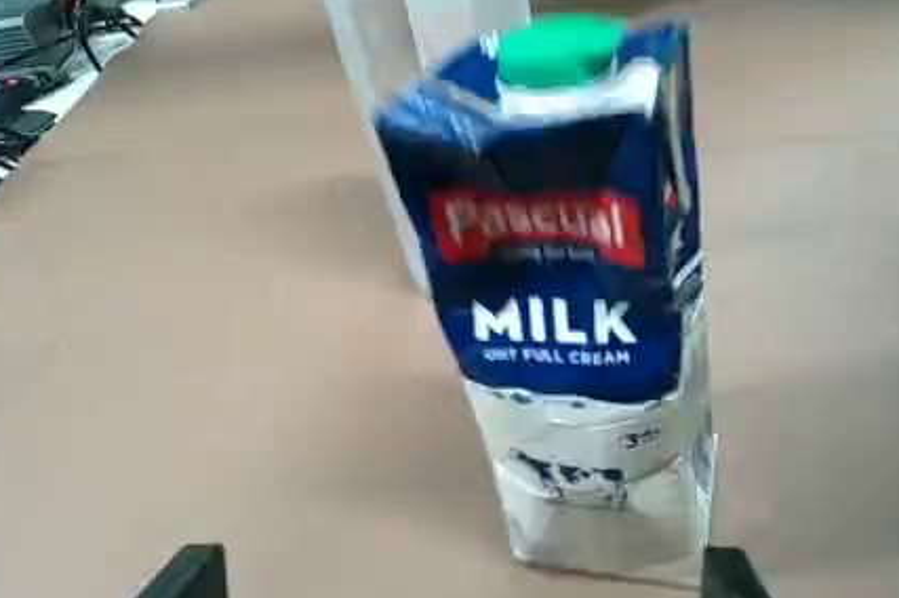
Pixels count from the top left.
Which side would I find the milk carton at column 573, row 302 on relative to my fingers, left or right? right
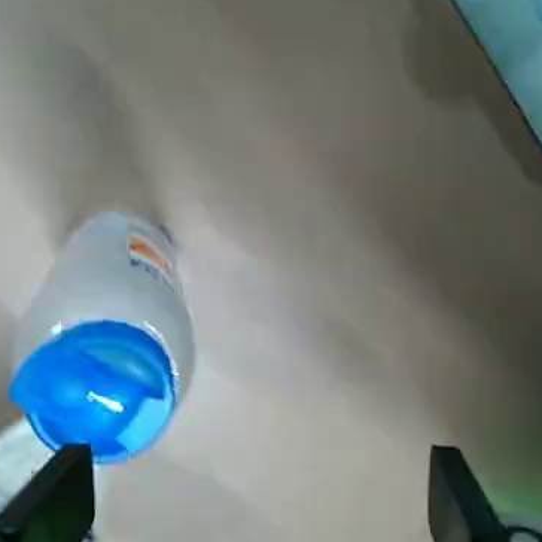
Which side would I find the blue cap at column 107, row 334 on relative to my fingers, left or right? left
